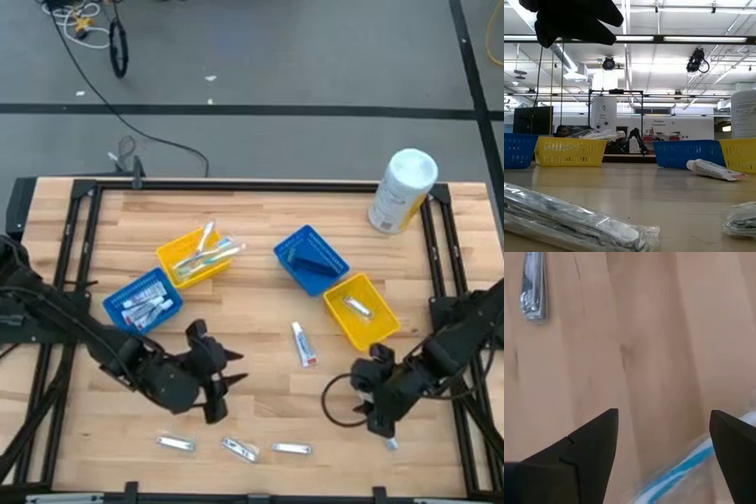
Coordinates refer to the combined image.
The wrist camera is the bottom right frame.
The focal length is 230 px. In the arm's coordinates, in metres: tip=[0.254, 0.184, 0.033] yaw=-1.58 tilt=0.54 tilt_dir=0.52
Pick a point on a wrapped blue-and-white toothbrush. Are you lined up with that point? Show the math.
Wrapped blue-and-white toothbrush: pixel (695, 464)
Spot straight below the gripper: (682, 413)
Gap right in the image ≈ 0.008 m
Gap up in the image ≈ -0.032 m
Image right, in the arm's axes = (cos(yaw), sin(yaw)) = (cos(-1.58), sin(-1.58)) = (-0.009, -1.000)
Image up, in the arm's axes = (-sin(yaw), cos(yaw)) = (1.000, -0.009)
Move = gap right * image right + gap up * image up = 0.008 * (-0.009, -1.000) + (-0.032) * (1.000, -0.009) = (-0.032, -0.008) m
New position = tip + move = (0.254, 0.184) + (-0.032, -0.008) = (0.222, 0.176) m
Distance to move = sqrt((-0.032)^2 + (-0.008)^2) = 0.033 m
Lined up (within 0.02 m)? 0.033 >= 0.02, so no
